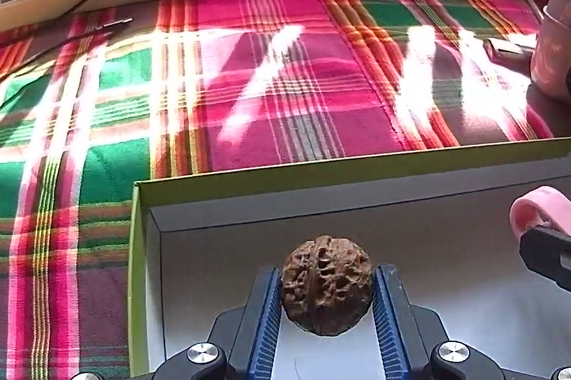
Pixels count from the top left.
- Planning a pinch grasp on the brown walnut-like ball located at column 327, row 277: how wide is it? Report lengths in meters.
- 0.026m
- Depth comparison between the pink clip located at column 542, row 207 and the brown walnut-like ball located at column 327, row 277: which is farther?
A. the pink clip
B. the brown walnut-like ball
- A.
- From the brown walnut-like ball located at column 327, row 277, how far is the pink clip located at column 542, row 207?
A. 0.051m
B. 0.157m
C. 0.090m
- C.
